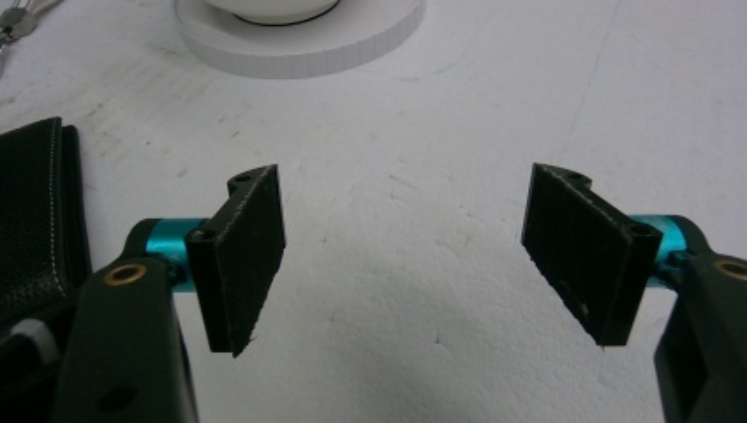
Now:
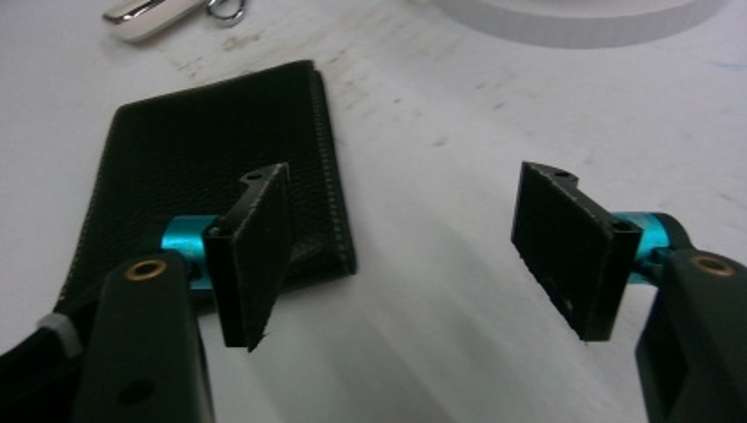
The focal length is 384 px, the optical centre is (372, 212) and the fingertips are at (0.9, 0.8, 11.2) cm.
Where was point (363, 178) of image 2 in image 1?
[108, 216]
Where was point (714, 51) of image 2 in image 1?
[399, 70]
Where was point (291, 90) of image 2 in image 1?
[33, 146]
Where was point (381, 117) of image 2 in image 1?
[131, 159]
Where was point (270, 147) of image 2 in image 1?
[7, 200]
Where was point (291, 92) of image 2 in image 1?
[32, 148]
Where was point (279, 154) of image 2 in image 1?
[13, 206]
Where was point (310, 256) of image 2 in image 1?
[28, 293]
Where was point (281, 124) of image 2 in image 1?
[15, 180]
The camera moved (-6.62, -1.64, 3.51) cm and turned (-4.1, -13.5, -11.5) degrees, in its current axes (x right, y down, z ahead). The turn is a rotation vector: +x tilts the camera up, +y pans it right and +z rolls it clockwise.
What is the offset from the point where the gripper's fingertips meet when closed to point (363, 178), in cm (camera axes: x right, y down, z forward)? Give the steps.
Match in image 1: (108, 216)
Lens distortion: small
Without the rotation = (108, 216) rotated by (4.1, 13.5, 11.5) degrees = (229, 151)
Disparity in x = 229 − 363 = -134 px
Pixels from centre = 229 − 372 = -143 px
Depth = (focal length × move right − pixels from centre × move ahead) / disparity = (384 × (-6.62) − (-143) × 3.51) / (-134) = (-2542.08 − (-501.93)) / (-134) = -2040.15 / (-134) = 15.2 cm
Right of the camera = (x − centre x) × depth / focal length = (363 − 372) × 15.2 / 384 = -0.4 cm
Down from the camera = (y − centre y) × depth / focal length = (178 − 212) × 15.2 / 384 = -1.3 cm
Offset = (right, down, depth) − fingertips = (-0.4, -1.3, 15.2) − (0.9, 0.8, 11.2) = (-1.3, -2.1, 4.0) cm
Is that point where the fingertips would close? no
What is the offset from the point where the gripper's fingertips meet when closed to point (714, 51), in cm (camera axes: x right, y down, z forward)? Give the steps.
Match in image 1: (399, 70)
Lens distortion: small
Without the rotation = (399, 70) rotated by (4.1, 13.5, 11.5) degrees = (529, 47)
Disparity in x = 529 − 714 = -185 px
Pixels from centre = 529 − 372 = 157 px
Depth = (focal length × move right − pixels from centre × move ahead) / disparity = (384 × (-6.62) − 157 × 3.51) / (-185) = (-2542.08 − 551.07) / (-185) = -3093.15 / (-185) = 16.7 cm
Right of the camera = (x − centre x) × depth / focal length = (714 − 372) × 16.7 / 384 = 14.9 cm
Down from the camera = (y − centre y) × depth / focal length = (51 − 212) × 16.7 / 384 = -7.0 cm
Offset = (right, down, depth) − fingertips = (14.9, -7.0, 16.7) − (0.9, 0.8, 11.2) = (14.0, -7.8, 5.5) cm
Is that point where the fingertips would close? no
